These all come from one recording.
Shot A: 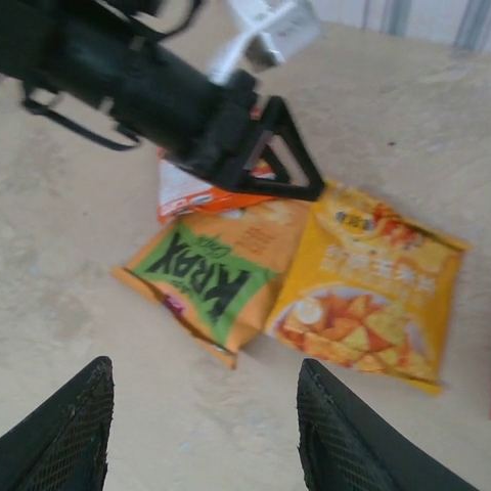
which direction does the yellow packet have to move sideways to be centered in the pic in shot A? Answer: left
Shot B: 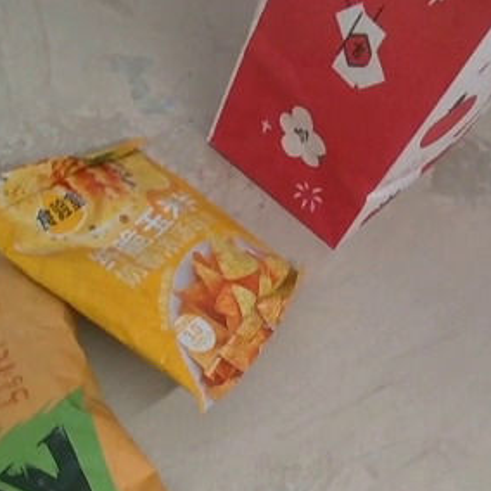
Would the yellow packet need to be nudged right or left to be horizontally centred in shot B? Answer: right
